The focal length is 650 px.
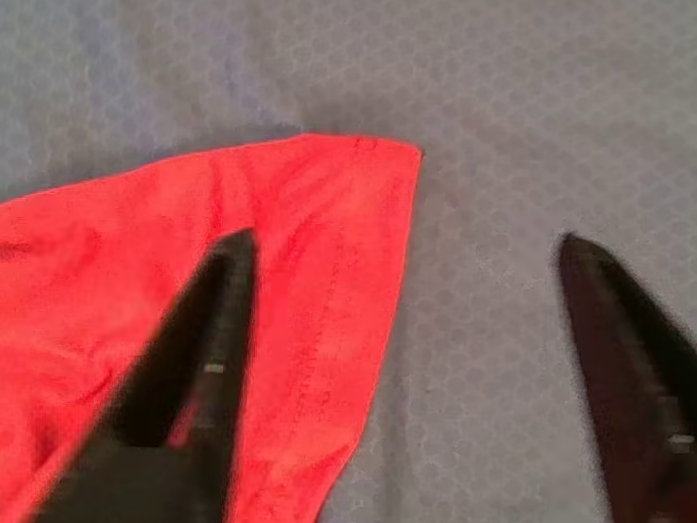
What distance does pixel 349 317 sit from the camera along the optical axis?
224mm

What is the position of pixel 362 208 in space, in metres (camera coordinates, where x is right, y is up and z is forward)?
(0.005, 0.019, 0.229)

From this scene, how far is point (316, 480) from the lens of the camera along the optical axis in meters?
0.218

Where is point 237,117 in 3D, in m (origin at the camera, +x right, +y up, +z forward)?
(-0.040, 0.052, 0.233)

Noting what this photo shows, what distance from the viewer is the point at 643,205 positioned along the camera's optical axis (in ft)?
0.805

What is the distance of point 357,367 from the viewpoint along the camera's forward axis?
223 mm

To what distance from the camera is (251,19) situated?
236 mm

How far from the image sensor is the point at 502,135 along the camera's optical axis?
0.793 ft

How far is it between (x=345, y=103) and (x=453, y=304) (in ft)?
0.273

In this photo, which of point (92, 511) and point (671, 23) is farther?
point (671, 23)

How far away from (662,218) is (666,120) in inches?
1.51

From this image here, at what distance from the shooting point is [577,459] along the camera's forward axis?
23.7 cm

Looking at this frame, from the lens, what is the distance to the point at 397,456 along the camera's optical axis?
0.229 m

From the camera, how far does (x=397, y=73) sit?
0.239m

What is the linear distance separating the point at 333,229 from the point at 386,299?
0.031 metres

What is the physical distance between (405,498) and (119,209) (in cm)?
14.2

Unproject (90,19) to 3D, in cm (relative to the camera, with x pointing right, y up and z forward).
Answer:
(-9.3, 8.6, 23.0)

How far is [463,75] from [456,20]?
0.021 meters

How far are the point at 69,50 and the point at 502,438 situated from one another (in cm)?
20.8

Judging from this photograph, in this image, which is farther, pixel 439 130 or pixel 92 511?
pixel 439 130

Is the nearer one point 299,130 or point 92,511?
point 92,511
